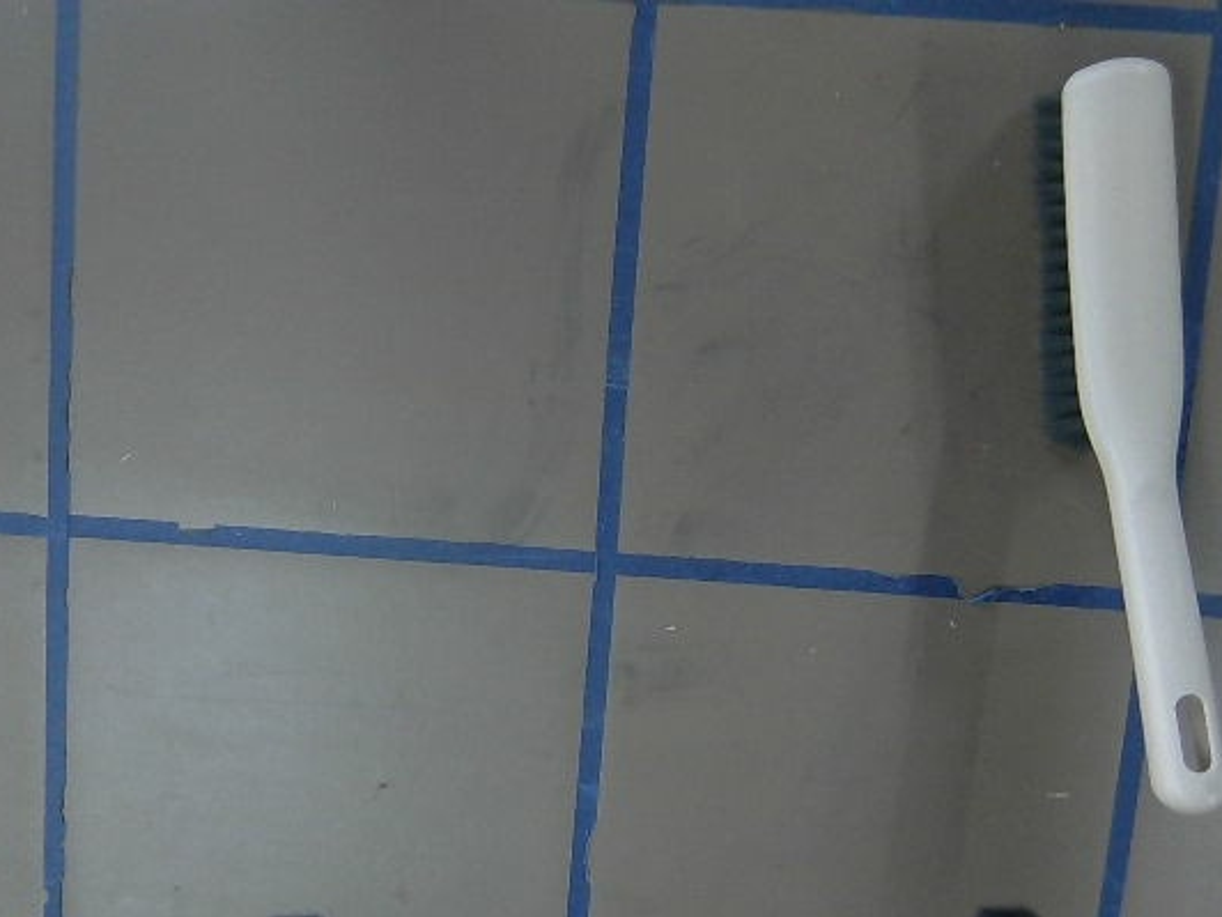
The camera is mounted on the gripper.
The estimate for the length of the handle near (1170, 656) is 12.2cm.
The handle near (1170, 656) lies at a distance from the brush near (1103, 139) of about 19.1cm.
